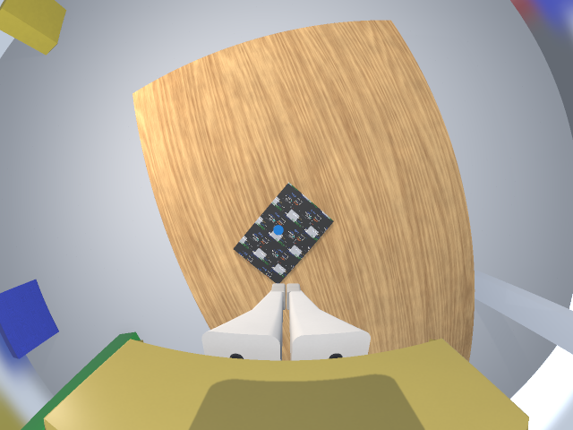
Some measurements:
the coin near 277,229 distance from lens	17.5 inches.
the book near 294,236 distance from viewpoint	17.7 inches.
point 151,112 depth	17.0 inches.
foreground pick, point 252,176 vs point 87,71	Point 252,176.
